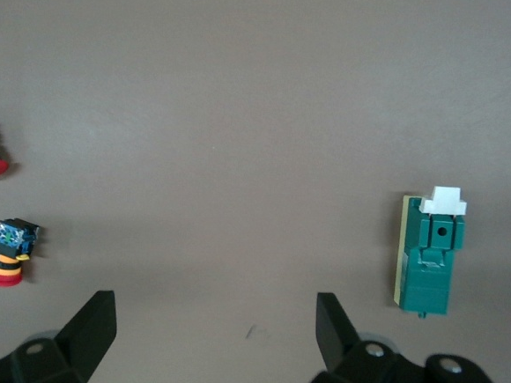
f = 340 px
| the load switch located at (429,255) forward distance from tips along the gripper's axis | 0.175 m. |
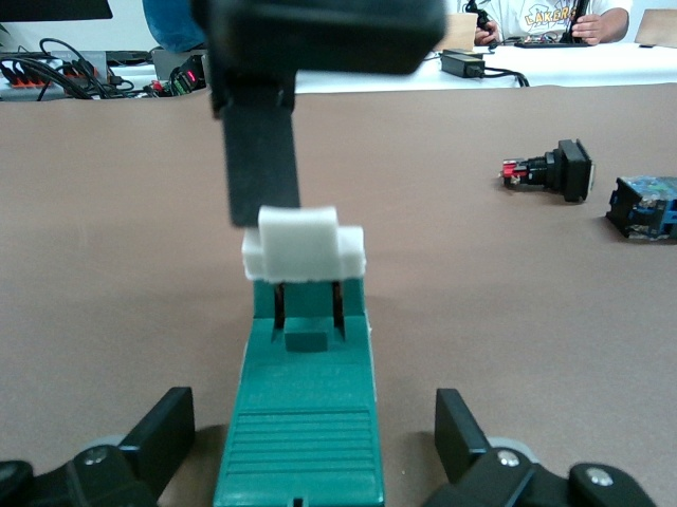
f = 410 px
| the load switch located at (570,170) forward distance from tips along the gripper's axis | 0.140 m. |
